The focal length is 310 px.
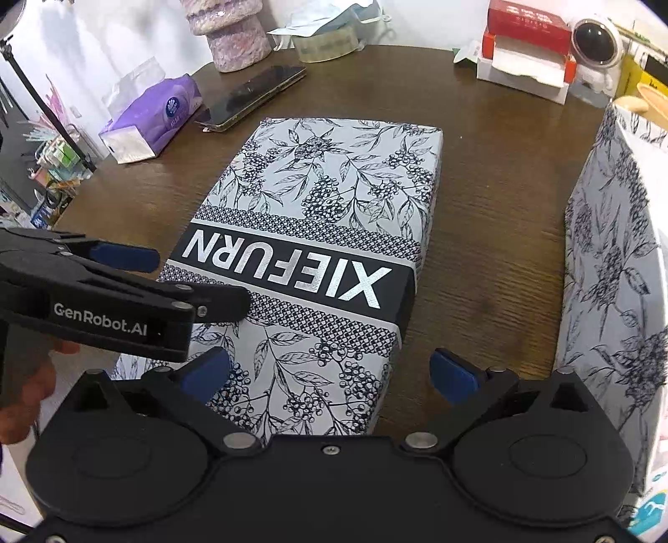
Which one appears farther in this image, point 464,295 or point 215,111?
point 215,111

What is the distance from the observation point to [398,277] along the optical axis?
142mm

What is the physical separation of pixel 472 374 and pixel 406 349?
7.6 cm

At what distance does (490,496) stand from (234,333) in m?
0.133

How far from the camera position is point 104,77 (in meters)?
0.700

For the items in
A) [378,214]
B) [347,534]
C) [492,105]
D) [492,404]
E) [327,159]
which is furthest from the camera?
[492,105]

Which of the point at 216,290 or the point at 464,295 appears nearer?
the point at 216,290

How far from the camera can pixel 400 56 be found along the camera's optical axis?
0.336 m

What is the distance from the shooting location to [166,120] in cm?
32.2

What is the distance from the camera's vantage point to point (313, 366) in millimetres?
130

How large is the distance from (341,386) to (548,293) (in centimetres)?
13.7

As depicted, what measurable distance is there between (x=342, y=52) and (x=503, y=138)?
0.890ft

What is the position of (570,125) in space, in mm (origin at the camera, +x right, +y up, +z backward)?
(245, 151, -218)

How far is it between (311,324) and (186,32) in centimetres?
73.7

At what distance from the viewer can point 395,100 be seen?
0.912 ft

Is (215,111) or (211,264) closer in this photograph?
(211,264)

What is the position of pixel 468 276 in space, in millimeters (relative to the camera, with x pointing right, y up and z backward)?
(83, -2, -173)

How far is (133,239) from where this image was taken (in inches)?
10.33

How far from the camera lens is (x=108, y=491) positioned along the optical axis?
0.107 ft

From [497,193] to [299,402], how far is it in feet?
0.626

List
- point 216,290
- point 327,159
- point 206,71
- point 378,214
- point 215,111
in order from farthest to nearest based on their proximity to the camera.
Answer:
point 206,71 → point 215,111 → point 327,159 → point 378,214 → point 216,290

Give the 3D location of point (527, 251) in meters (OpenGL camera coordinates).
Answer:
(0.127, 0.014, -0.170)

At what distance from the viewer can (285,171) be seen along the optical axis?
0.196 m
